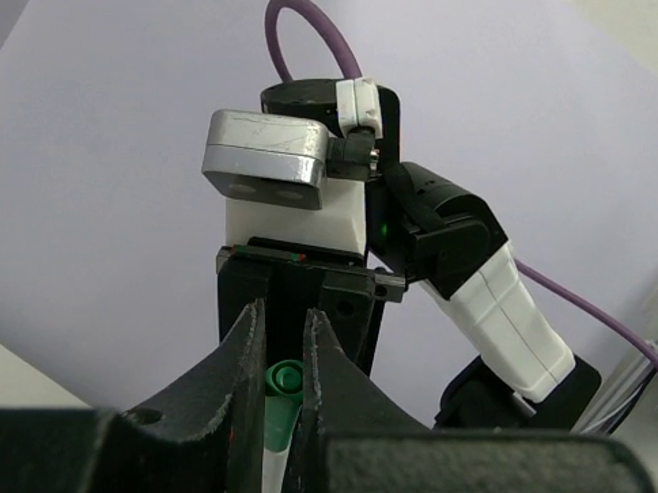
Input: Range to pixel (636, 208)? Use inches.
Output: 30.7
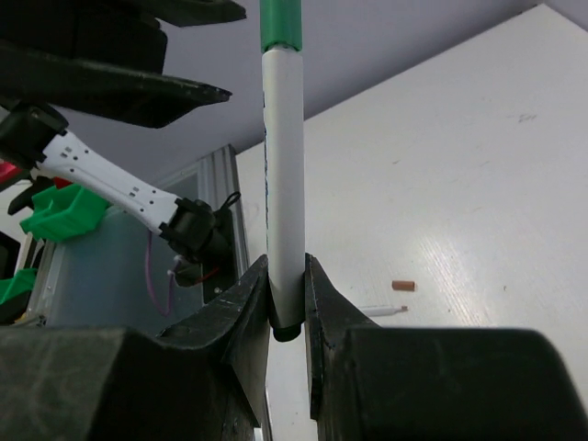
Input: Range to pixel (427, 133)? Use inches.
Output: 25.6
